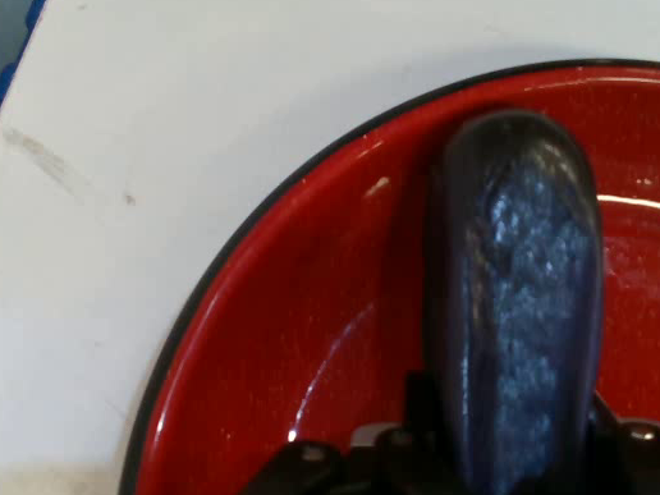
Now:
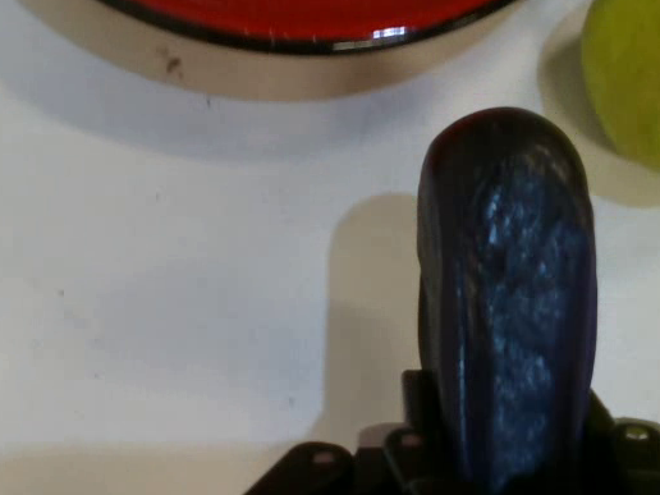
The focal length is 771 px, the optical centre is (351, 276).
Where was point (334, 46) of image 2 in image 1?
out of view
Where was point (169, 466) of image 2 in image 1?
out of view
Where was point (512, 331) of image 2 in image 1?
moved
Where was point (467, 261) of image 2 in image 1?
moved
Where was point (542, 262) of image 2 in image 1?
moved
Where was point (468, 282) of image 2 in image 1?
moved
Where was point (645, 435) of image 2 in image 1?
on the gripper
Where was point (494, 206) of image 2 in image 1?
moved
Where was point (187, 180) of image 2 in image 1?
out of view
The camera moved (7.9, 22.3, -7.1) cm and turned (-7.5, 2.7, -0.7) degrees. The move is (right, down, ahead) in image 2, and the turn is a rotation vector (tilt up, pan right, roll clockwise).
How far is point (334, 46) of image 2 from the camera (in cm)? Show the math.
Match in image 1: out of view, so can't triangulate
Depth ≈ 23.2 cm
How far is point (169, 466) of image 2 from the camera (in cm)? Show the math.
Match in image 1: out of view, so can't triangulate
Depth ≈ 24.1 cm
